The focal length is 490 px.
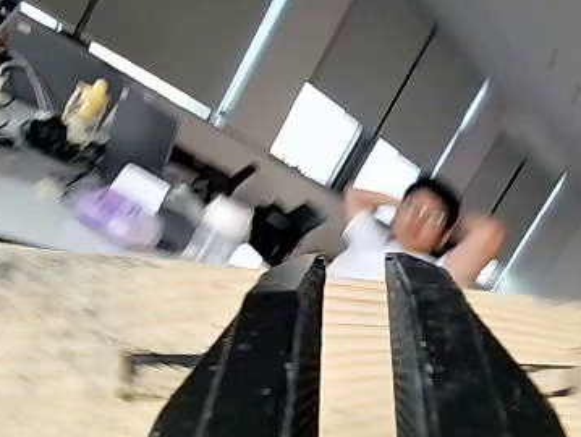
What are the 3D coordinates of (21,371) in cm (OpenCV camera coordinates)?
(-6.8, 3.9, 13.2)

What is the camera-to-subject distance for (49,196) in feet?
3.06

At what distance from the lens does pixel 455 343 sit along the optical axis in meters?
0.06

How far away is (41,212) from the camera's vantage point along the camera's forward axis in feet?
2.74

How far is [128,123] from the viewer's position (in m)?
1.08

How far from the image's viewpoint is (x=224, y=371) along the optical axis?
64mm

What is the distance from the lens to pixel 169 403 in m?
0.06

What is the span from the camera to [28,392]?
131 millimetres

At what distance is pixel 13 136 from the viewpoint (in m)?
1.12

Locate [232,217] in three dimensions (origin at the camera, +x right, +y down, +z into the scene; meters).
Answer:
(-0.102, -0.001, 0.888)

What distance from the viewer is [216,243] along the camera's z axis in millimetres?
894

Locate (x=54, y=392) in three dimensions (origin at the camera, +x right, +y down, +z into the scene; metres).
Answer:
(-0.060, 0.045, 0.132)
